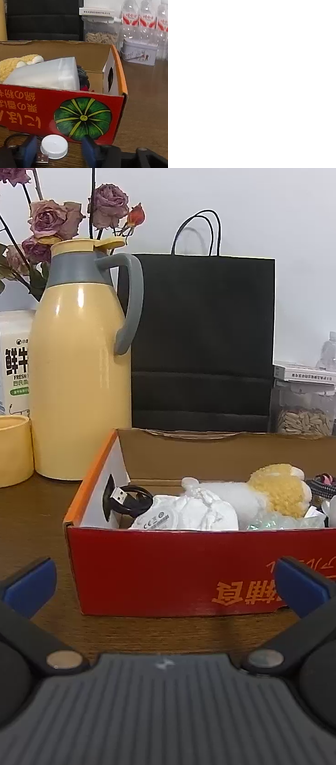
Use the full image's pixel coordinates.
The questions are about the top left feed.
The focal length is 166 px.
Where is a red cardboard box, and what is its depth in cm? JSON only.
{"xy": [24, 108], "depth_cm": 17.5}
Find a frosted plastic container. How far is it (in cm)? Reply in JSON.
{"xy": [46, 74], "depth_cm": 17.7}
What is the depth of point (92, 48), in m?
0.342
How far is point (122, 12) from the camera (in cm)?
46.6
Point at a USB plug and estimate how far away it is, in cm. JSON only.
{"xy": [42, 158], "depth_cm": 16.0}
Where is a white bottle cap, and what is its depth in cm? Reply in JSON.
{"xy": [54, 147], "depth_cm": 16.3}
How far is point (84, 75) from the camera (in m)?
0.256
